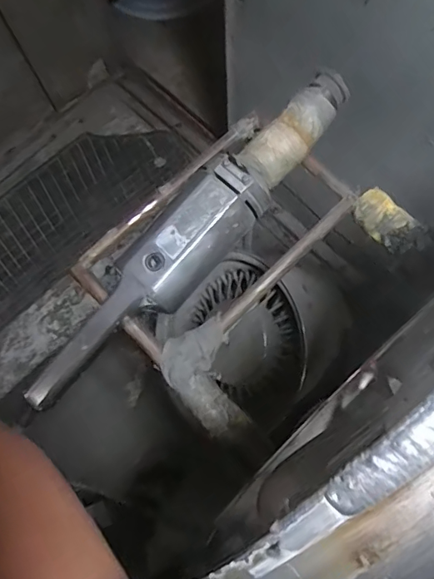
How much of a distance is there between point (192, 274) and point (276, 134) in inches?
7.84

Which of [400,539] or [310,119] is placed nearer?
[400,539]

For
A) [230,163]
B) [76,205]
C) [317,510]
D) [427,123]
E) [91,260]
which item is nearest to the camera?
[317,510]

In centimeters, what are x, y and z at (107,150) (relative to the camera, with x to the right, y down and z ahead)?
(-32.3, -40.9, 140.7)

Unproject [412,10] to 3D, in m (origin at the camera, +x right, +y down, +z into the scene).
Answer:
(0.249, -0.355, 0.584)

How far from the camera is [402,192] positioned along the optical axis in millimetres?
764

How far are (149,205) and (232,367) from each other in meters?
0.444

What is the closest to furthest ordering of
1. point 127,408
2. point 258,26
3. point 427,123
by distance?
point 427,123 → point 258,26 → point 127,408

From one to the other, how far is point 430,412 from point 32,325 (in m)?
1.262

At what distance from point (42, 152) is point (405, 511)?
1.487 meters

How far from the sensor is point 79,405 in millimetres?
1205

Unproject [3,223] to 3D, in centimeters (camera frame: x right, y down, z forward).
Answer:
(-58.2, -18.3, 132.8)

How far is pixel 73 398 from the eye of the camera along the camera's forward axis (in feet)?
3.981

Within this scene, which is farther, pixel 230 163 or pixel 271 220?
pixel 271 220

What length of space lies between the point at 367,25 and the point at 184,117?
0.812m

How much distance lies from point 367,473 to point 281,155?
0.468 metres

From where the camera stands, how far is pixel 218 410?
1.727 ft

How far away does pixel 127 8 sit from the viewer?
143.8 cm

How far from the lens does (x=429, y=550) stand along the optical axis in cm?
17.0

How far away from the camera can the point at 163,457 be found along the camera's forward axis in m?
1.134

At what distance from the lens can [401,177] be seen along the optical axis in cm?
74.9

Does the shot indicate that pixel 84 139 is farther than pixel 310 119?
Yes

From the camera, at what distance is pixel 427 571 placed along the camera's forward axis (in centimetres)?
17.2
